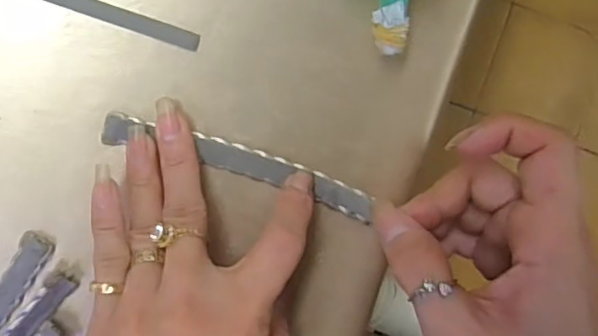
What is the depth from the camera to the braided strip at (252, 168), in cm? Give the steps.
Edge pixels: (103, 124), (373, 206)
Actual size across the view ≈ 12.4 cm
Size in the image = √((373 - 103)² + (206 - 124)²) = 282 px
Focal length ≈ 580 px
Depth = focal length · actual size / size in the image = 580 · 12.4 / 282 = 25.5 cm
